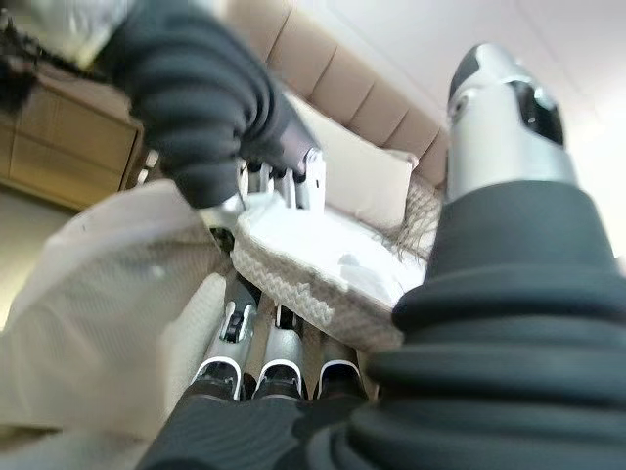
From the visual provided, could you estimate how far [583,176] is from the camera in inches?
63.05

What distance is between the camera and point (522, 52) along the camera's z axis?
116.8 centimetres

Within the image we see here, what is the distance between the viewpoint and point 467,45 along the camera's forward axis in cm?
115.0

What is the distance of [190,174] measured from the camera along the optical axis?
11.5 centimetres
